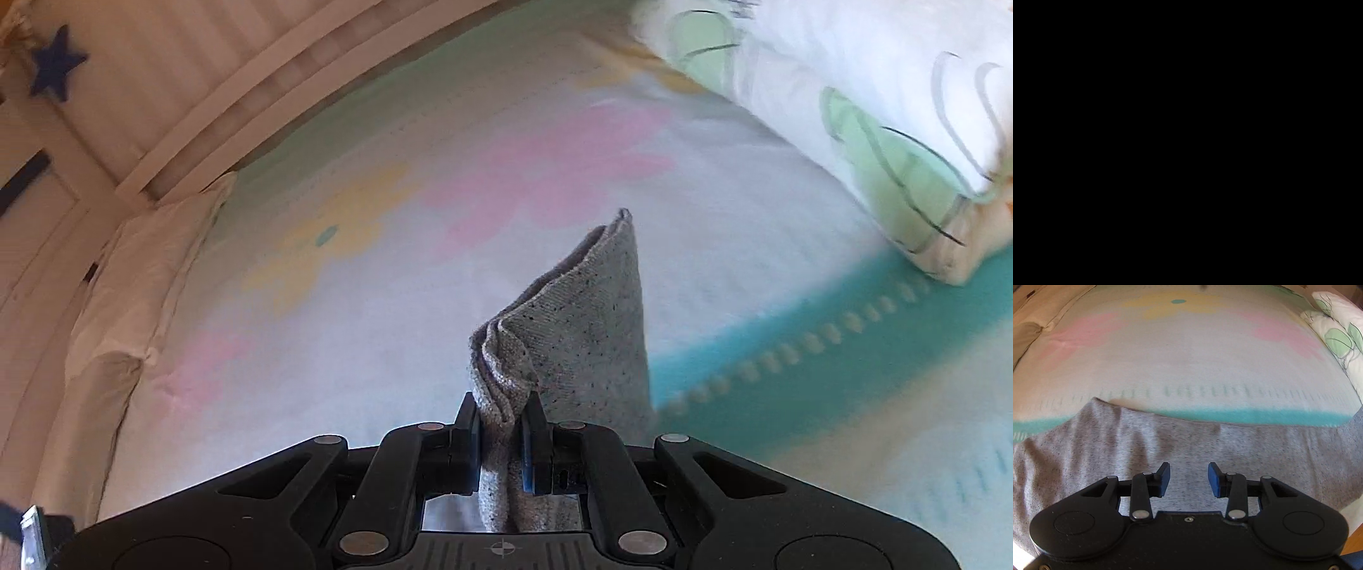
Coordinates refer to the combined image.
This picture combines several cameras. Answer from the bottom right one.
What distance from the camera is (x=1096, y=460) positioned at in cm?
17.3

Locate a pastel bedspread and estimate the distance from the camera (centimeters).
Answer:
[1188, 357], 27.9 centimeters

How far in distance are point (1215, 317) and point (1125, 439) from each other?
0.38 m

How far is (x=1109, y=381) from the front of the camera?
242 mm

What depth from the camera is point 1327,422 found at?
0.777ft

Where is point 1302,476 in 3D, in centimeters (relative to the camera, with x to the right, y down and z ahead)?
(15.9, 6.7, 18.6)

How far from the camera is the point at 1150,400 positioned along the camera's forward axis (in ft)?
0.76

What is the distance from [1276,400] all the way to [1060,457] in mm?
343

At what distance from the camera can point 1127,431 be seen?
19.1cm

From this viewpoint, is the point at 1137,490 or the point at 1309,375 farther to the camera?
the point at 1309,375

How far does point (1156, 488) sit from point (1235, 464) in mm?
117

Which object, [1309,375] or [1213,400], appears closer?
[1213,400]

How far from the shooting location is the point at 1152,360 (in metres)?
0.27

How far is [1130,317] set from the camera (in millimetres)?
337

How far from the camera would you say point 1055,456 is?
0.533 ft

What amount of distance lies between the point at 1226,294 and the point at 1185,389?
511 mm

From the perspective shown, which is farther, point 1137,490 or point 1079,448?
point 1079,448

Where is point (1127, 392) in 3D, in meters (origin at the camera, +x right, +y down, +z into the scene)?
(-0.097, -0.057, 0.235)
